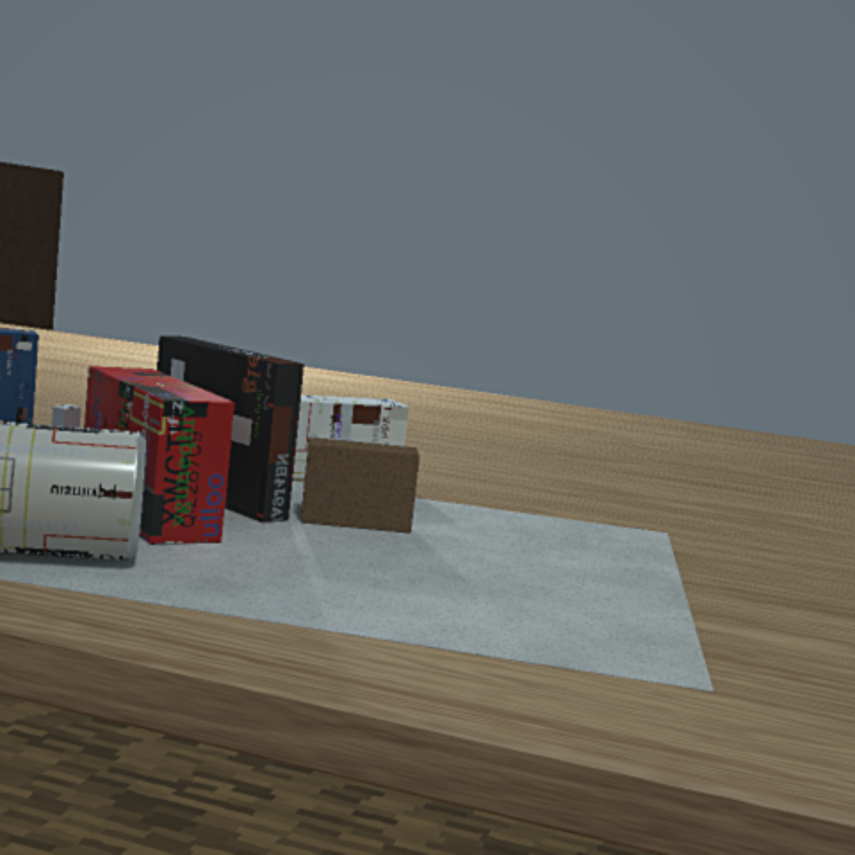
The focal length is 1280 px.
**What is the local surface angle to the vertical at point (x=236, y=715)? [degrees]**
0

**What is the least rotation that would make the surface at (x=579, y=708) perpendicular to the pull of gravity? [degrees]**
0

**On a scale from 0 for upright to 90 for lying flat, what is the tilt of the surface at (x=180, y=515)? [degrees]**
0

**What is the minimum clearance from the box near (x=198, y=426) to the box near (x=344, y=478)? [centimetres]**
7

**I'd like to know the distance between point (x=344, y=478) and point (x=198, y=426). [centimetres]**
12

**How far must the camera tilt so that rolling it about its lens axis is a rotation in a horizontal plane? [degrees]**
82

